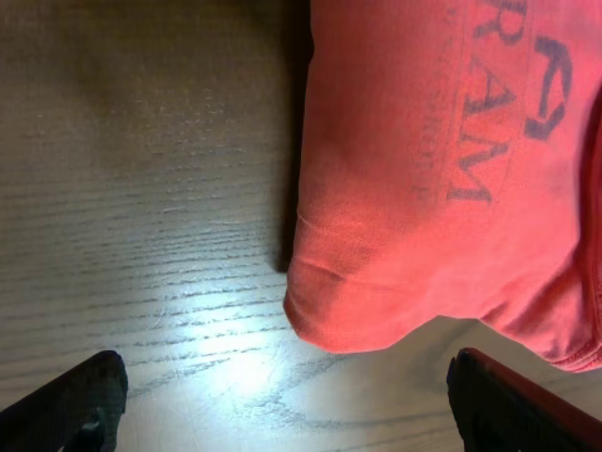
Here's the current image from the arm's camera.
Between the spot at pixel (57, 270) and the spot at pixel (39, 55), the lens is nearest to the spot at pixel (39, 55).
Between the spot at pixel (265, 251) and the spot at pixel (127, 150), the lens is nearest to the spot at pixel (127, 150).
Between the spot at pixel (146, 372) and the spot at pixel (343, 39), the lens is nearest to the spot at pixel (343, 39).
